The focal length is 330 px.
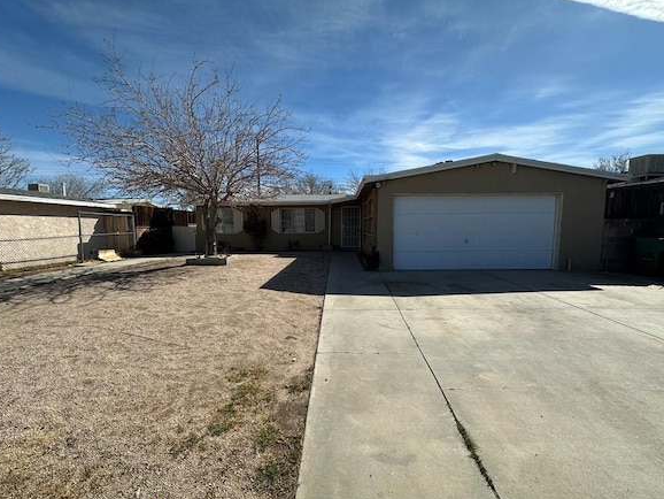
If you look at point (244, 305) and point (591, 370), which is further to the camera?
point (244, 305)

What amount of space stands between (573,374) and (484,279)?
17.0 ft

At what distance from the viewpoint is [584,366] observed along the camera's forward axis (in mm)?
3466

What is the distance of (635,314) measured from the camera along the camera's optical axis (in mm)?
5326

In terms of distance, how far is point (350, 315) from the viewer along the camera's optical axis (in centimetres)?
540

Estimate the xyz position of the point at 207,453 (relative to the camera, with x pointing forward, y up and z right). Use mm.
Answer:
(2189, -1378, -841)

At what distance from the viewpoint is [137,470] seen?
2.05 metres

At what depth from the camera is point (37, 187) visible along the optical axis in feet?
49.3

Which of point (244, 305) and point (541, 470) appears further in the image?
point (244, 305)

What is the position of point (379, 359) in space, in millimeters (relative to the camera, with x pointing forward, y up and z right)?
(3681, -1246, 540)

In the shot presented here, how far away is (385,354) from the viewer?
150 inches

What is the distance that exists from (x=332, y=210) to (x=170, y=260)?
7600mm

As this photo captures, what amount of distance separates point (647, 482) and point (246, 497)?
92.9 inches

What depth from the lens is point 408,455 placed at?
2.14m

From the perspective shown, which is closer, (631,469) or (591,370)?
(631,469)

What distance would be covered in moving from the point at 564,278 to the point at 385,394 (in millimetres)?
7772

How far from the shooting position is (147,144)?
9.02 m

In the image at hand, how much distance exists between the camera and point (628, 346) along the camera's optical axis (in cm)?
398

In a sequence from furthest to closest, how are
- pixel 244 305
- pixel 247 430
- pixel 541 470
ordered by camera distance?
pixel 244 305, pixel 247 430, pixel 541 470

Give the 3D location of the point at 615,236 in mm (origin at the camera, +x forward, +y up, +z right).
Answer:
(9929, 389, 8615)

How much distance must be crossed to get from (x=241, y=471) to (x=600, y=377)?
3.43 meters

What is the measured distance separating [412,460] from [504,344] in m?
2.58

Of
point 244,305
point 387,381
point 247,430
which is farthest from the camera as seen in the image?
point 244,305
